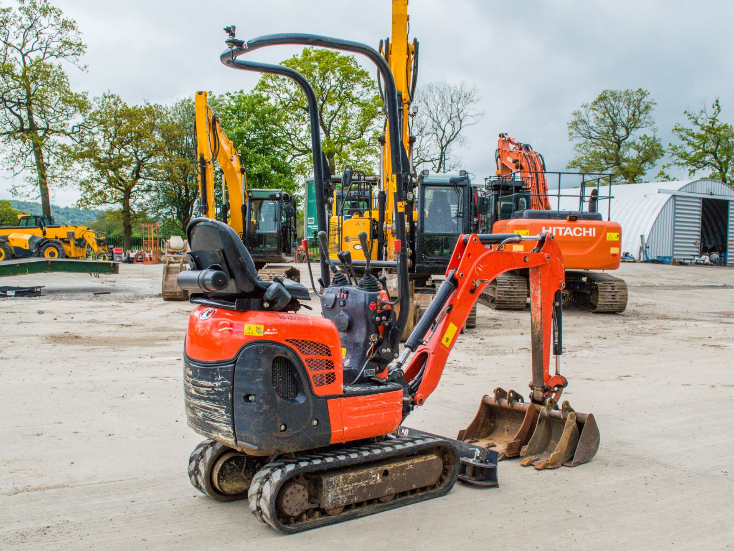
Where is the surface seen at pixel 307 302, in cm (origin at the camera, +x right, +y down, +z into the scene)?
(-137, 63, 1517)

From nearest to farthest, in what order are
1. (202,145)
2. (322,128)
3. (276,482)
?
(276,482) → (202,145) → (322,128)

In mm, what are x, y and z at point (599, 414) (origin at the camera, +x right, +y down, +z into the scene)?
(2232, 1333, 6366)

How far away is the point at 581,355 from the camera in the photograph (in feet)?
31.1

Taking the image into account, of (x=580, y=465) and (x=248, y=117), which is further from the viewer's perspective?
(x=248, y=117)

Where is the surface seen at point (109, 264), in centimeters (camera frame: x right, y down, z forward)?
(-736, -30, 1888)

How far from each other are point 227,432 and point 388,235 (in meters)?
8.48

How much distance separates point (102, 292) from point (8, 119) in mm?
23791

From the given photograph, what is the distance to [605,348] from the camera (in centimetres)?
1006

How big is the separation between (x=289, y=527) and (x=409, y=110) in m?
8.03

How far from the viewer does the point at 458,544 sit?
11.8 ft

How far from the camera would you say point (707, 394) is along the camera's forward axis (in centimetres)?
723

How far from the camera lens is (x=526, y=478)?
15.3ft

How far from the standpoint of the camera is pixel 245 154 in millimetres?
35340

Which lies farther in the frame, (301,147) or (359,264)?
(301,147)

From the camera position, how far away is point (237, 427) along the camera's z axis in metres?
3.60

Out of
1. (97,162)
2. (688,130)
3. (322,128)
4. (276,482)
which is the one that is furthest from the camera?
(688,130)

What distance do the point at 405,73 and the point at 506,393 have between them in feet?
22.8

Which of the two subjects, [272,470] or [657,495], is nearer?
[272,470]

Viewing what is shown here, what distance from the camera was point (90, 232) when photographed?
97.7 ft

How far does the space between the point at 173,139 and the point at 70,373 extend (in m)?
38.8

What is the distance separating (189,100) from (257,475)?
5266cm

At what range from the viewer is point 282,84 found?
3480 cm
